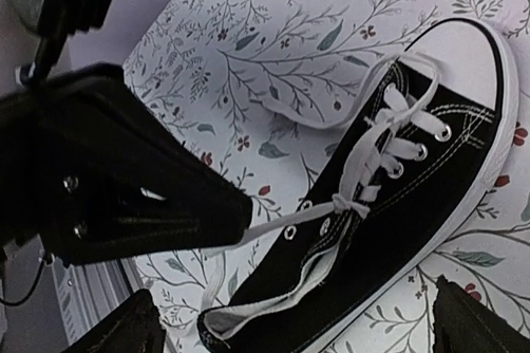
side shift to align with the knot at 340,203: right: 2.1 centimeters
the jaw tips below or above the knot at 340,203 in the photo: below
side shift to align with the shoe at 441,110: right: 7.8 centimeters
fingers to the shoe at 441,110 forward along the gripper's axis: 10.3 centimeters
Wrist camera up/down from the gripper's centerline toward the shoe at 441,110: up
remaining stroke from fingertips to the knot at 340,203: 6.9 centimeters
